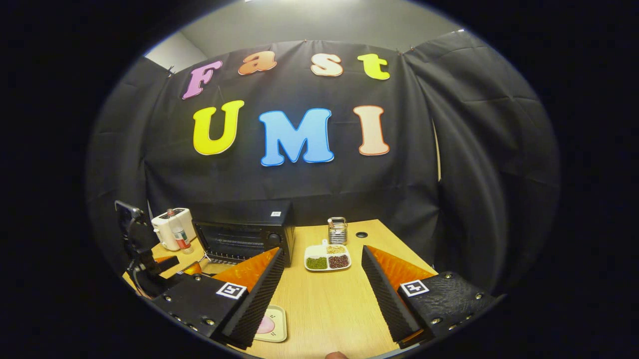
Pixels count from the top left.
Which one's nearer, the spot at pixel (234, 279) or the spot at pixel (396, 127)? The spot at pixel (234, 279)
what's the real distance the spot at pixel (396, 127) to the spot at pixel (445, 256)
Round it. Roughly 0.83m
Depth of the spot at pixel (376, 90) from the viewer? Round it. Roughly 0.65m
Please report the distance between the lens and the spot at pixel (271, 248). Round it. Roughly 0.43m
Distance of the spot at pixel (445, 256) from the lens? Round it. Roughly 0.59m
Estimate how far from the lens the spot at pixel (216, 152) is. Round it. Roughly 0.64m
